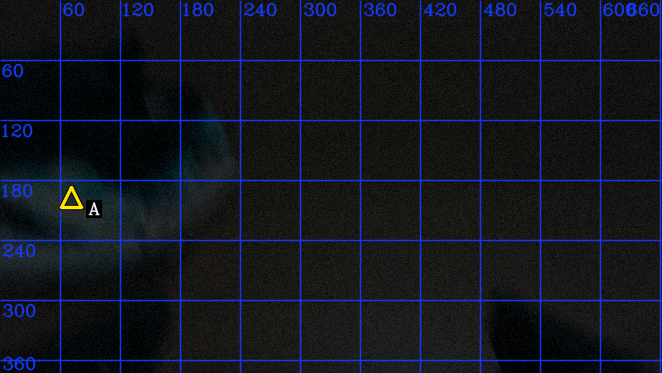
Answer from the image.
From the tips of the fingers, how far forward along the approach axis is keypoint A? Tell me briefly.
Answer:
It's 188 mm.
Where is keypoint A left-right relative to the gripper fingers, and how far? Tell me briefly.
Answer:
Should be 230 mm left.
